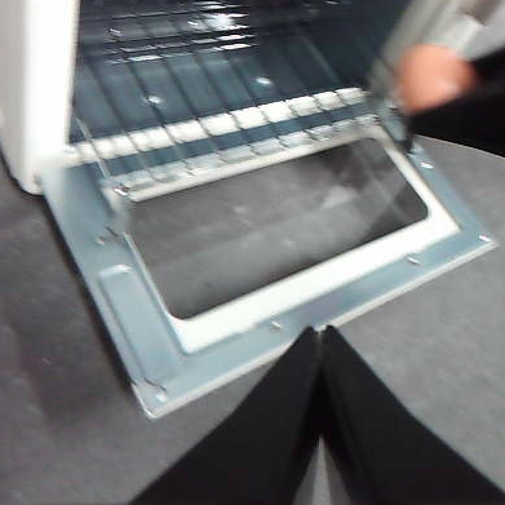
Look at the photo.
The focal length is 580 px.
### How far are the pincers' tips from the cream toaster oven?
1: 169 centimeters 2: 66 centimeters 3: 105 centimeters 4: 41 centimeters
4

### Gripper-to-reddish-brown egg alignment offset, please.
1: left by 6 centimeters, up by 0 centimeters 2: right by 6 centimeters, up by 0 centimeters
2

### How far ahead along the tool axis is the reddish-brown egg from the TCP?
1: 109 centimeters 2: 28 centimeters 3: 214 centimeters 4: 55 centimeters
2

